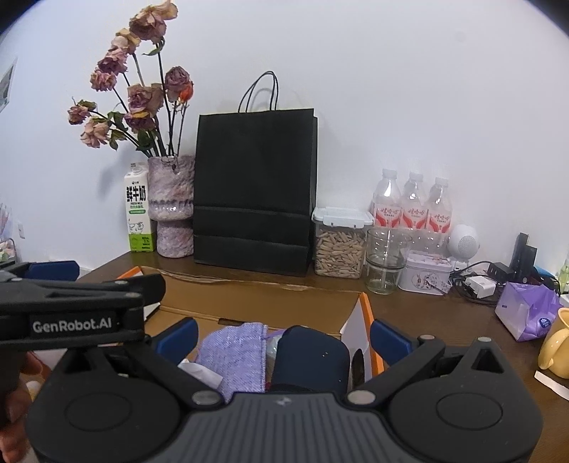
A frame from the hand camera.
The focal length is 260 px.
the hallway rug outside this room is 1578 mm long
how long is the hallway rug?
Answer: 1578 mm
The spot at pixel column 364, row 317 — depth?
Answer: 0.274 metres
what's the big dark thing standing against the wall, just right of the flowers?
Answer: it's a black paper shopping bag with thin handles.
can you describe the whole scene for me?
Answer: an open cardboard box with a few items in it sits on a dark wooden table, with black gripper parts in the foreground. behind it are a vase of faded flowers, a carton, a black shopping bag, a clear container and some plastic bottles against a white wall. off to the right there are some cables, a purple bag and something yellow at the edge.
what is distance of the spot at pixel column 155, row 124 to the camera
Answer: 0.443 metres
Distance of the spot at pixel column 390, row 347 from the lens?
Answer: 0.107 metres
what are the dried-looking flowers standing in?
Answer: a tall pinkish-grey vase
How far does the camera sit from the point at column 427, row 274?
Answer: 0.458 metres
